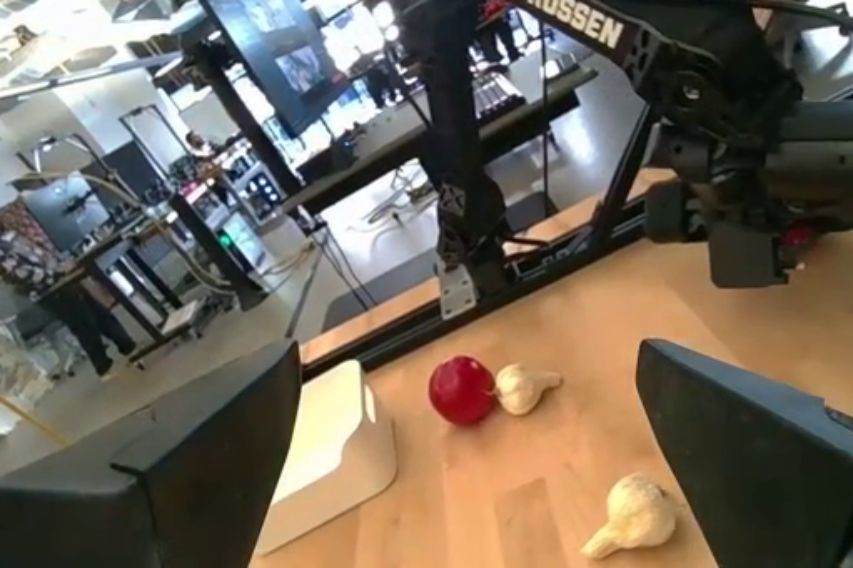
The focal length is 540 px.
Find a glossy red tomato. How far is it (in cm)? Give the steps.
Location: (463, 380)
Edges: (438, 366), (486, 415)
Apparent span = √((486 - 438)² + (415 - 366)²) = 69 px
Actual span ≈ 6.9 cm
Depth = focal length × actual span / apparent span = 540 × 6.9 / 69 = 54.0 cm
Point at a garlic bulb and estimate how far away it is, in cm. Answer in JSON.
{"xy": [641, 505], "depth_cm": 35.1}
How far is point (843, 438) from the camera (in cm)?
6.4
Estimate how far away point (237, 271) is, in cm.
418.6
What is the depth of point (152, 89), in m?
4.928
